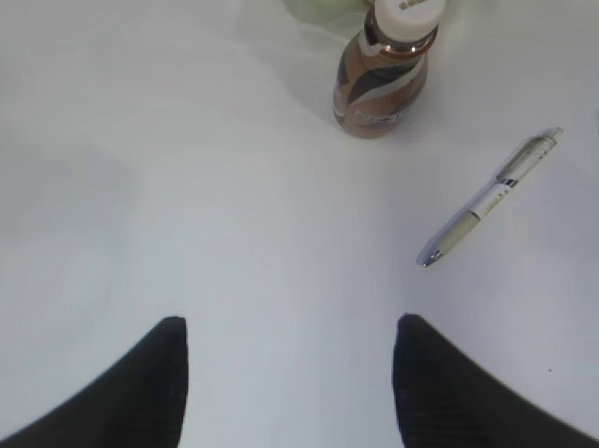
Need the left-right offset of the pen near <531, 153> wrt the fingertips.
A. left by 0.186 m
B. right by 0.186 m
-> B
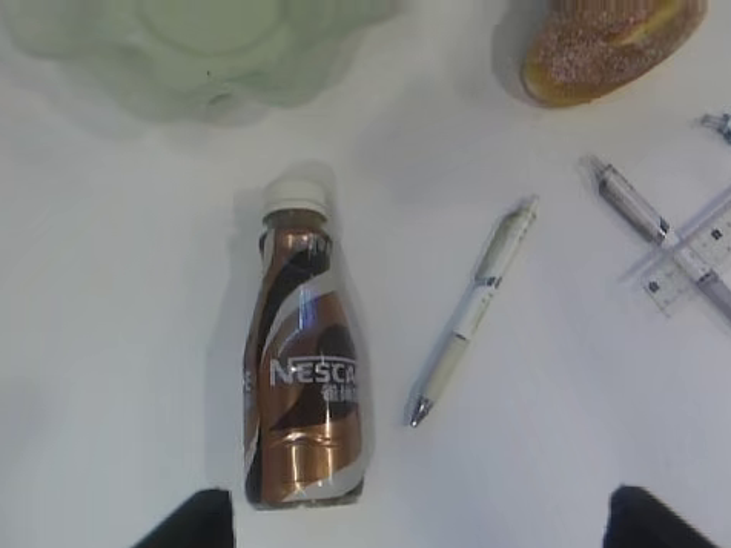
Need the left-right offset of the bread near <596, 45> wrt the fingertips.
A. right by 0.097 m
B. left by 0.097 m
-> A
